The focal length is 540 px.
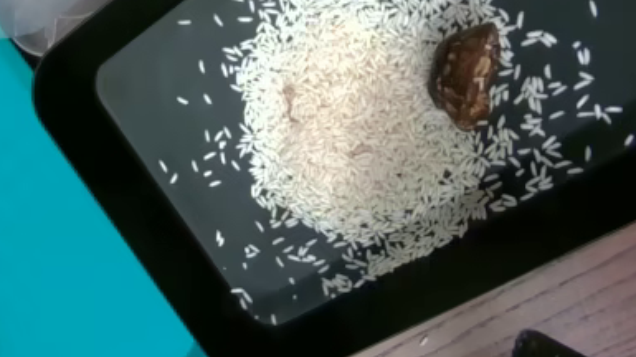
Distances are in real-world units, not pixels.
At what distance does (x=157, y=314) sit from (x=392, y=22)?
7.70 inches

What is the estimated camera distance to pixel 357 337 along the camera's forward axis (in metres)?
0.259

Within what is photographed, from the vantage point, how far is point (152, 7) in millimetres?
237

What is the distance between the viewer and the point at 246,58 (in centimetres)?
25.0

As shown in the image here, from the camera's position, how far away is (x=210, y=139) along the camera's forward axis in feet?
0.862

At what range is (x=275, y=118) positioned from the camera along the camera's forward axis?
257 millimetres

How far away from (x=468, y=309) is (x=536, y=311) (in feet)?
0.103

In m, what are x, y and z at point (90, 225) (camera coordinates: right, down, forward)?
(-0.124, 0.026, 0.280)

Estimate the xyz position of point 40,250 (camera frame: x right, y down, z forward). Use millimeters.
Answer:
(-157, 41, 286)

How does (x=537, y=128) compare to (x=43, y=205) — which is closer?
(x=537, y=128)

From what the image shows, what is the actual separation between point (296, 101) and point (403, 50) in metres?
0.053

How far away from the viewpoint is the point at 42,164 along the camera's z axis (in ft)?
0.892

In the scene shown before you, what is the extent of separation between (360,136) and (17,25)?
0.161 metres

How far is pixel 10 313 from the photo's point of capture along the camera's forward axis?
0.983 ft

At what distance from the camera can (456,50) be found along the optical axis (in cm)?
23.2

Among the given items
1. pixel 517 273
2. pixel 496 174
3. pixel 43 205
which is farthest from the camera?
pixel 43 205

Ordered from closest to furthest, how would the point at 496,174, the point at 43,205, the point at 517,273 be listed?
the point at 517,273 < the point at 496,174 < the point at 43,205

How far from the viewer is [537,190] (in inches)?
10.22

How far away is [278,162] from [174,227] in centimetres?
6.5

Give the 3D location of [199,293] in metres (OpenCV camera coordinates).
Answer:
(-0.061, 0.058, 0.268)

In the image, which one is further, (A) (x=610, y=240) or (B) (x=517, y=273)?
(A) (x=610, y=240)

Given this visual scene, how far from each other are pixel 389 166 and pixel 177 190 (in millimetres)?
107
